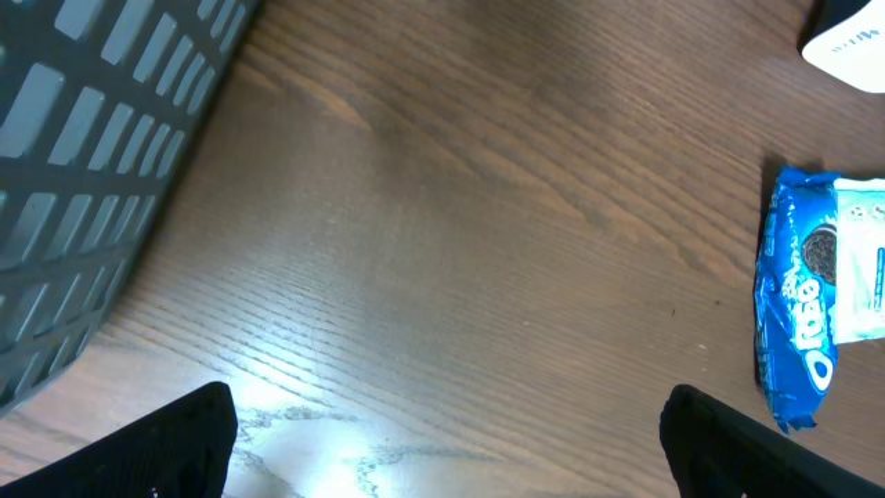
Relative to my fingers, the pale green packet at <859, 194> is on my right.
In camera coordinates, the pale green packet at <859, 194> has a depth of 34.3 cm.
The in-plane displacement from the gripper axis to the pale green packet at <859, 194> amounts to 32.0 cm right and 4.0 cm down.
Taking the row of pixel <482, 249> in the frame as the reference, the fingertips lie below it.
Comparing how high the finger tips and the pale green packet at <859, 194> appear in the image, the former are lower.
